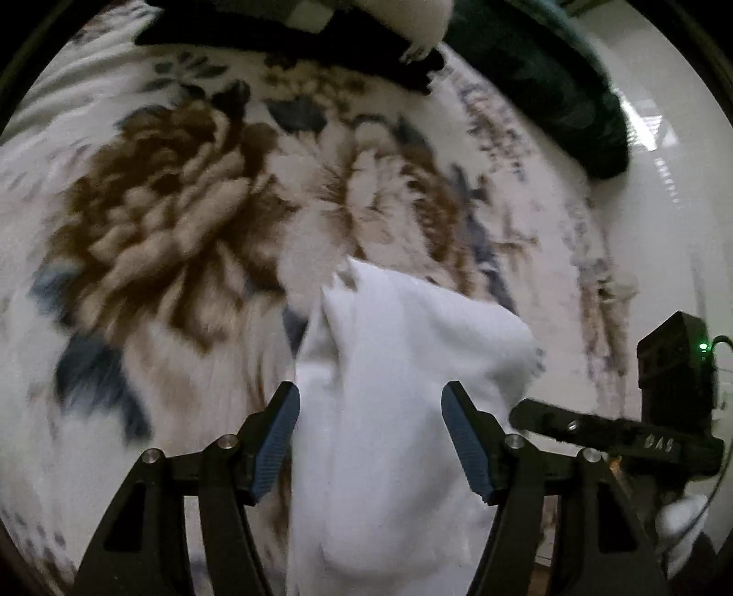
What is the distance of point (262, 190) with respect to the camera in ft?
0.472

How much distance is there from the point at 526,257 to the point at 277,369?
0.290m

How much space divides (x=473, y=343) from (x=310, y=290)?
0.095 meters

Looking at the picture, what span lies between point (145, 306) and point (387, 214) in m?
0.162

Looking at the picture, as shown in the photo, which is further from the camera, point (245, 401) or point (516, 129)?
point (516, 129)

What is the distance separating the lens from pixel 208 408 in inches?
4.38

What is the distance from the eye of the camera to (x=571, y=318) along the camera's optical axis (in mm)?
333

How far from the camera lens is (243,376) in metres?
0.124

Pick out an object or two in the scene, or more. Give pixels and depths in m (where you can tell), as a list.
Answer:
- floral blanket [174, 220]: 0.115 m
- small white garment [393, 380]

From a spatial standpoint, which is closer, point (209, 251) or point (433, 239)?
point (209, 251)

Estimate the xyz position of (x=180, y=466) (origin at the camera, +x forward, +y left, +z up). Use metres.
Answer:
(0.062, 0.058, -0.048)

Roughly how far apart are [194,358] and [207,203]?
3.21 inches

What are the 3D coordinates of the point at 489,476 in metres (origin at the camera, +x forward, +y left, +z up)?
(0.063, -0.033, -0.046)

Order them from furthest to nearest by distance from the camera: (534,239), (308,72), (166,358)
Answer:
(534,239), (308,72), (166,358)

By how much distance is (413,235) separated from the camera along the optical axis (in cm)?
19.9

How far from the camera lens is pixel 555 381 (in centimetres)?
28.0

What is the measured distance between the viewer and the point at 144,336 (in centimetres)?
10.1

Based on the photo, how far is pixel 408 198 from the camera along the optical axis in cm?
20.4
